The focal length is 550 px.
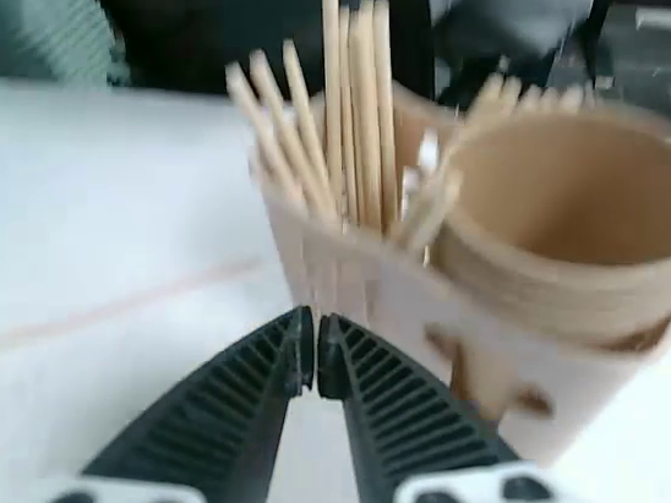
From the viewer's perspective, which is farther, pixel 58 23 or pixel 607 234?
pixel 58 23

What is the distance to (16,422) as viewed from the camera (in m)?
0.321

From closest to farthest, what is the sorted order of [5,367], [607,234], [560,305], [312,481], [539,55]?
[560,305], [607,234], [312,481], [5,367], [539,55]

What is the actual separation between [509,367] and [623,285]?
2.02 inches

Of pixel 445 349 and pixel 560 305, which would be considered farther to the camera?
pixel 445 349

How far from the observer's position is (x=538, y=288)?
0.141m

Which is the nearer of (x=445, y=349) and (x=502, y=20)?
(x=445, y=349)

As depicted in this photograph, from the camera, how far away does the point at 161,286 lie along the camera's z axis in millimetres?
377

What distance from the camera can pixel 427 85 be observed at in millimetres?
597

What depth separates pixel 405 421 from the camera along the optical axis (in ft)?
0.311

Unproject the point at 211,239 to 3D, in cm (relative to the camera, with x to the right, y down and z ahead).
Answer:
(-9.0, -0.9, 40.3)

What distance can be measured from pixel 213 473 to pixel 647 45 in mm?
1938

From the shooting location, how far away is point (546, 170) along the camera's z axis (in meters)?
0.188

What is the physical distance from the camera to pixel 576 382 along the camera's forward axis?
16.5 centimetres

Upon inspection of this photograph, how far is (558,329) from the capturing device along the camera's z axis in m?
0.149

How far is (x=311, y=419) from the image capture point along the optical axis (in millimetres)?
307

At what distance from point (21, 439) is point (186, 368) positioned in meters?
0.094

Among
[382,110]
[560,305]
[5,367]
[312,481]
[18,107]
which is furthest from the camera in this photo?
[18,107]

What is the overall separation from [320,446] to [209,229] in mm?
185

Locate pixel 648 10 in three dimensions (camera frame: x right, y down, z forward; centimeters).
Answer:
(102.4, -79.0, 176.7)

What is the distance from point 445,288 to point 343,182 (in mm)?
86

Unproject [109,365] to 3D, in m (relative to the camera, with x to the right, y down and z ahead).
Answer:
(-0.136, 0.069, 0.341)

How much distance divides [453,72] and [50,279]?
54.6 cm
